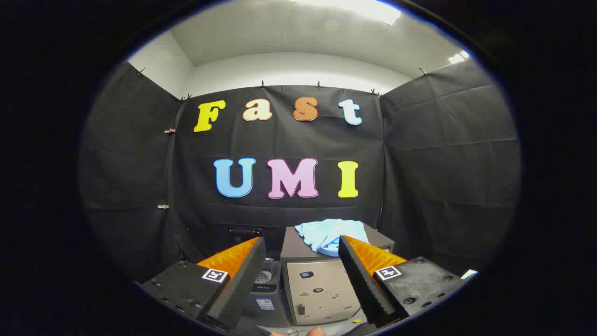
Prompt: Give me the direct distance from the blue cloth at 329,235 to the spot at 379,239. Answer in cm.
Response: approx 19 centimetres

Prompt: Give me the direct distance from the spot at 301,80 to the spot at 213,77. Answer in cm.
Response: approx 93 centimetres

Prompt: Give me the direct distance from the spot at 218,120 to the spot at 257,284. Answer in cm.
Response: approx 128 centimetres

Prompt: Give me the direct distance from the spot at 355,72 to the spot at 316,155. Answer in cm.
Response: approx 110 centimetres

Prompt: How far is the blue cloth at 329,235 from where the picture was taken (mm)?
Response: 498 millimetres, roughly.

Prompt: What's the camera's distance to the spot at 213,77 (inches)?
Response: I'd estimate 42 inches.

